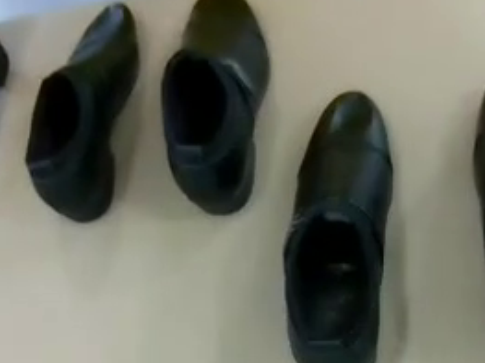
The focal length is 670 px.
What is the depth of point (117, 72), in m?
0.66
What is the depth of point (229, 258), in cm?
61.6
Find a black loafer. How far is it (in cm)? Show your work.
Pixel: (334, 255)
Endpoints: (287, 233), (383, 242)
Size in the image = √((383 − 287)² + (242 − 233)²) = 96 px
Real size ≈ 7.3 cm
Distance from the camera = focal length × real size / size in the image = 670 × 7.3 / 96 = 50.9 cm
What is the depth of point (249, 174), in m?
0.62
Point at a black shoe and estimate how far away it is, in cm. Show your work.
Pixel: (218, 70)
Endpoints: (162, 91), (259, 106)
Size in the image = √((259 − 162)² + (106 − 91)²) = 98 px
Real size ≈ 9.1 cm
Distance from the camera = focal length × real size / size in the image = 670 × 9.1 / 98 = 62.2 cm
